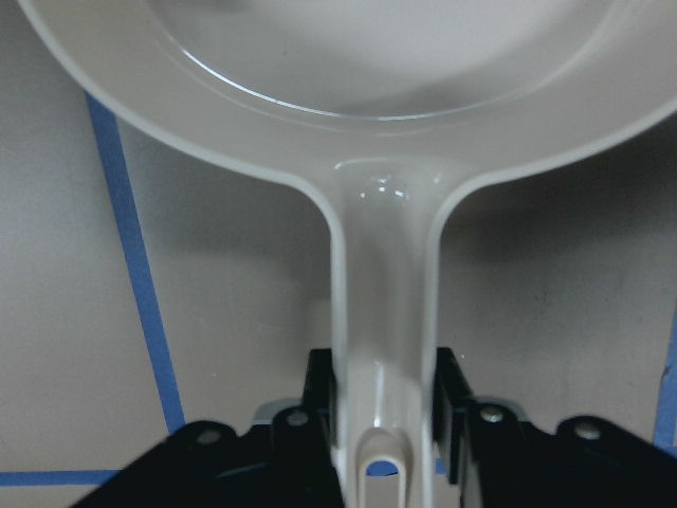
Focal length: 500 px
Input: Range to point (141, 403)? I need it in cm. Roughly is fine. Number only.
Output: 24
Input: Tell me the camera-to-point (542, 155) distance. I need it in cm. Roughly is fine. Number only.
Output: 14
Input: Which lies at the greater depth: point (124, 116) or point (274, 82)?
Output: point (274, 82)
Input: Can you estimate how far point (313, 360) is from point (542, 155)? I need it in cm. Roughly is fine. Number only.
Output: 9
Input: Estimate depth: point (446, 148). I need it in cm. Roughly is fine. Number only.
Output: 16
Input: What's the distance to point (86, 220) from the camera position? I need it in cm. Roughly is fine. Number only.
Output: 21
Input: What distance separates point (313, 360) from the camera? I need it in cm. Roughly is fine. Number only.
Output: 14
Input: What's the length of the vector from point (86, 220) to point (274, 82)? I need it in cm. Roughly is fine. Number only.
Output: 10
